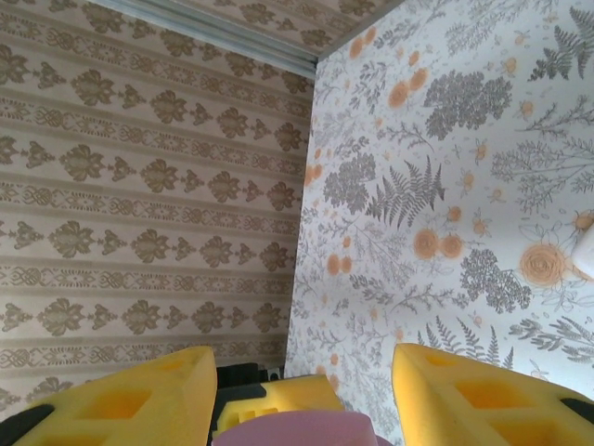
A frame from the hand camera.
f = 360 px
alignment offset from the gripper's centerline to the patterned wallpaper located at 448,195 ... 18.8cm right, 8.9cm down
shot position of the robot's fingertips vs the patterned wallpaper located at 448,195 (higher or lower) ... lower
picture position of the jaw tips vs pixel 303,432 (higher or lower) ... higher
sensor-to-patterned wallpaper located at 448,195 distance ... 45.3cm
